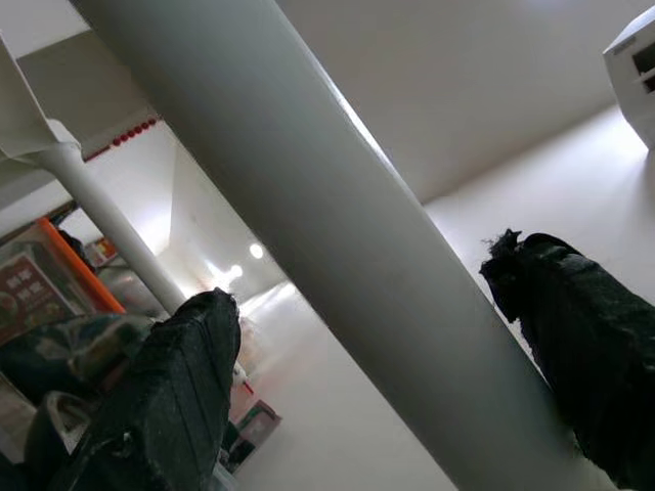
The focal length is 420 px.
Tell me if the spot at (426, 392) is nearer to the camera than 50mm.
=> nope
How much distance separates the camera from the leg at (337, 266)?
=> The depth is 70mm.
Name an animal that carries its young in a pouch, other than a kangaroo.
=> A wombat carries its young in a pouch.
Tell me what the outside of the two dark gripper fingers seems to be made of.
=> They seem to be wrapped in black tape or fabric that is fraying at the tips.
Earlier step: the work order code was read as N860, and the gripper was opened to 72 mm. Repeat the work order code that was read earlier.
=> N860
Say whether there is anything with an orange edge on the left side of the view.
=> Yes, there is.
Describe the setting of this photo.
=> It is an indoor room with pale walls and some cluttered items to the left.
